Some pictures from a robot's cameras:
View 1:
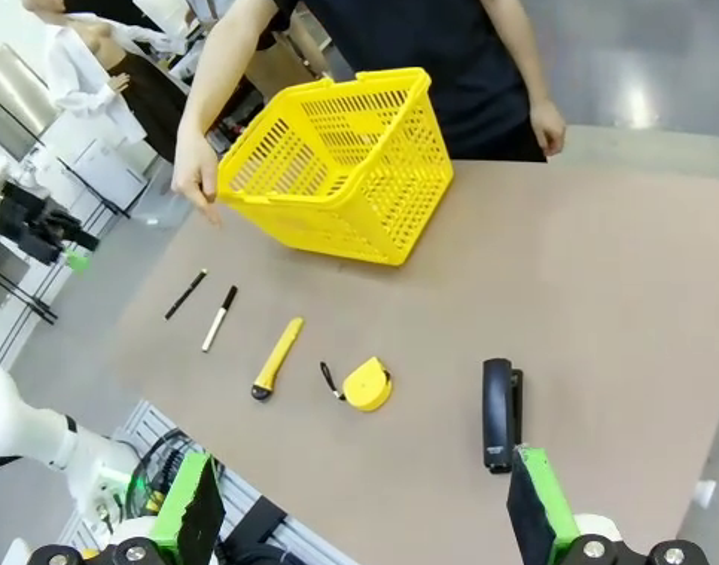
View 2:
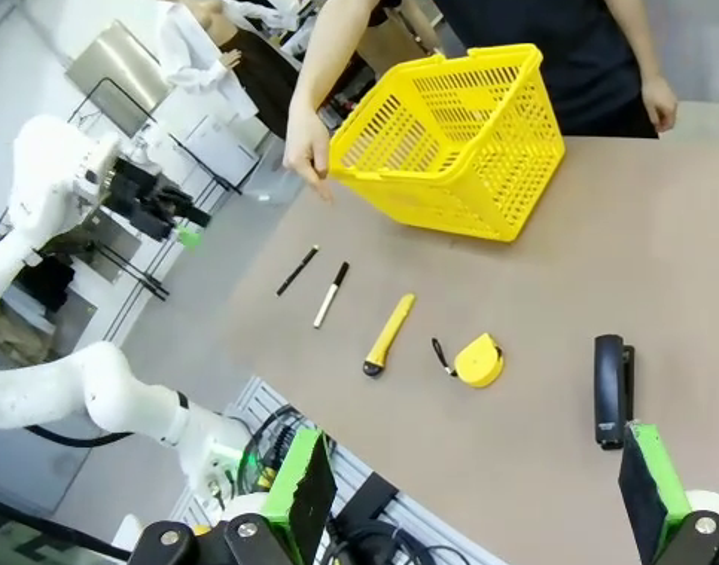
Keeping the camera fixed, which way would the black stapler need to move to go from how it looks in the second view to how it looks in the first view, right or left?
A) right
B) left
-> B) left
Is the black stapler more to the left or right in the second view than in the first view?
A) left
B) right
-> B) right
